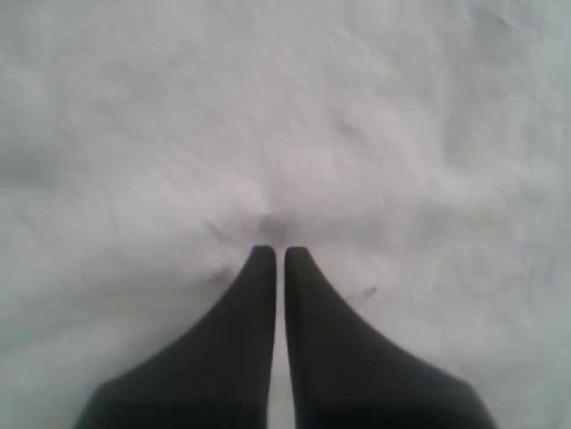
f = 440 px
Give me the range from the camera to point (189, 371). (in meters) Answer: 0.068 m
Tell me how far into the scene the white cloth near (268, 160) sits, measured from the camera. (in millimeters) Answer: 123 mm
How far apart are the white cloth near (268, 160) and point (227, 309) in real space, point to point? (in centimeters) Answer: 4.6 cm
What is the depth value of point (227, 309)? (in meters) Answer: 0.093 m
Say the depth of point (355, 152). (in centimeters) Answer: 13.4 cm
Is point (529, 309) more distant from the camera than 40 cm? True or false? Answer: False
